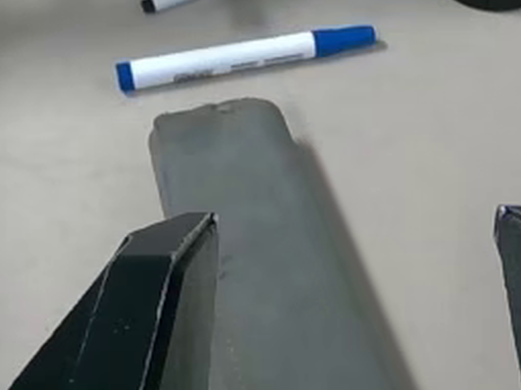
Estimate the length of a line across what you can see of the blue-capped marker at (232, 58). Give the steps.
Actual span ≈ 12.3 cm
Endpoints: (119, 78), (375, 35)
Span in pixels = sqrt((375 - 119)^2 + (78 - 35)^2) = 260 px
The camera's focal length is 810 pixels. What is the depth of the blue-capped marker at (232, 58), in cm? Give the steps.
Depth = focal length * actual span / span in pixels = 810 * 12.3 / 260 = 38.3 cm
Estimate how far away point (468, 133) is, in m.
0.350
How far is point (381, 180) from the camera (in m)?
0.334
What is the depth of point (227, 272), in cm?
27.8
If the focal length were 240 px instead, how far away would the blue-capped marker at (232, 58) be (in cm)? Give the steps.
Depth = focal length * actual span / span in pixels = 240 * 12.3 / 260 = 11.4 cm
